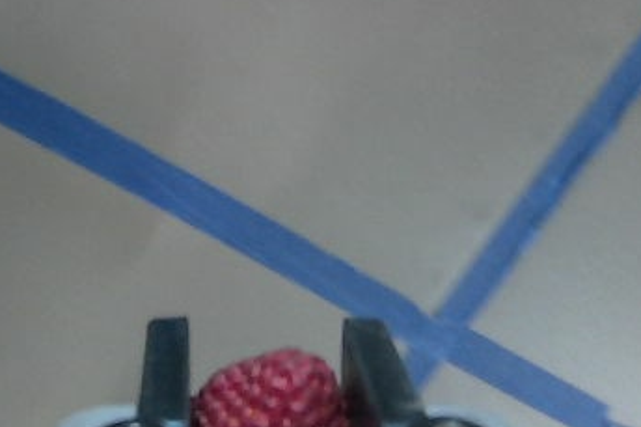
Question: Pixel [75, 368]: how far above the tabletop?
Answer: 0mm

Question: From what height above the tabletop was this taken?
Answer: 168mm

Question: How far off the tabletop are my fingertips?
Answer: 35mm

